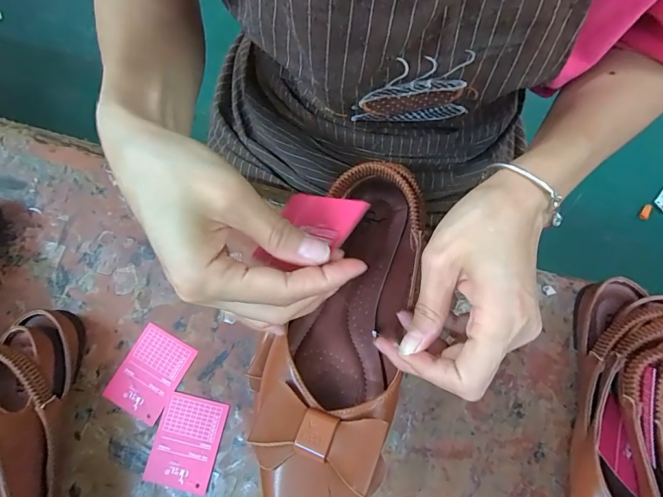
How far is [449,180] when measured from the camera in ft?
1.299

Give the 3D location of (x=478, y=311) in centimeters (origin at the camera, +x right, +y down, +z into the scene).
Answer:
(7.4, 3.2, 19.1)

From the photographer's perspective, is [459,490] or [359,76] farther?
[459,490]

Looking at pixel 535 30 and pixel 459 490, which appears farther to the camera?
pixel 459 490

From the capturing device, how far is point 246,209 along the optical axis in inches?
6.98

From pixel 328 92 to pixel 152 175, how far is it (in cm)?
12.3

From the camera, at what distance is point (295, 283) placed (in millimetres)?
183

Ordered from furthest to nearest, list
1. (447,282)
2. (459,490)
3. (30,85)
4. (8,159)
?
(30,85), (8,159), (459,490), (447,282)

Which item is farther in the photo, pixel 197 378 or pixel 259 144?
pixel 259 144

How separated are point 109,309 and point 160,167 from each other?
248 millimetres

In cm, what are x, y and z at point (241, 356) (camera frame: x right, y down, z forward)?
(-8.2, 9.9, 34.8)

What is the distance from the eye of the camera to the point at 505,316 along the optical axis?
0.601ft

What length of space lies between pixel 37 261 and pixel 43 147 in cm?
12.1

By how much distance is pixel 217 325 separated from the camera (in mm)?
356

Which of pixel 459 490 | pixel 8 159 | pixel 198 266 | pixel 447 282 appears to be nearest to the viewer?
pixel 198 266

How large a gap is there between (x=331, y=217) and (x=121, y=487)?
306 mm

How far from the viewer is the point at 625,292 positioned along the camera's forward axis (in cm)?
33.2

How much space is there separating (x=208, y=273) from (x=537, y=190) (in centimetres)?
18.3

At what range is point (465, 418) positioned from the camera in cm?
33.3

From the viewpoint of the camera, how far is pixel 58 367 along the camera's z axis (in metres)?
0.313

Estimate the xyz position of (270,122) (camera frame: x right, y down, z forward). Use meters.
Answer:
(-0.065, -0.135, 0.407)

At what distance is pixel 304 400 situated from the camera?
22.7 cm

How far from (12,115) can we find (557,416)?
65.20 inches
